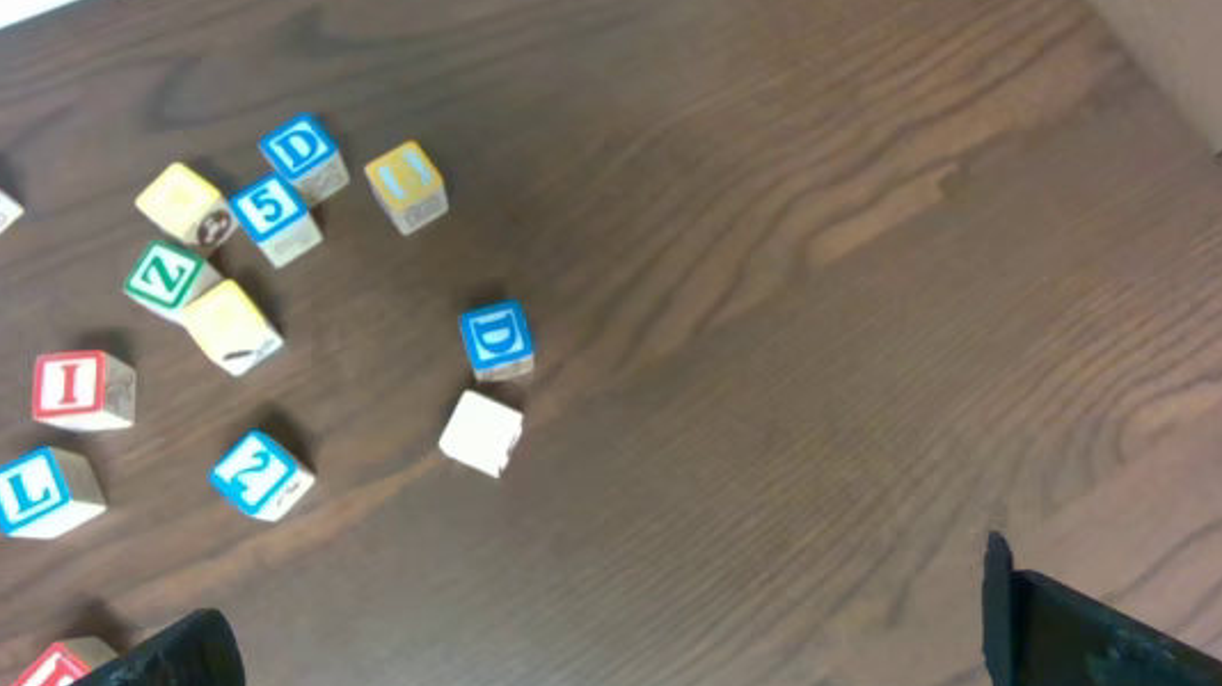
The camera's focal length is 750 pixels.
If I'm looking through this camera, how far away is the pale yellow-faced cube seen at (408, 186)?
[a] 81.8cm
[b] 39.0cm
b
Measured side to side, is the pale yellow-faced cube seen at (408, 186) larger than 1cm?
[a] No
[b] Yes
b
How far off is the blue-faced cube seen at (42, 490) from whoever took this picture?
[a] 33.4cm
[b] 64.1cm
a
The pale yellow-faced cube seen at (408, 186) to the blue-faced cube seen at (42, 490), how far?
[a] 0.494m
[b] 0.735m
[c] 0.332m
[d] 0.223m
d
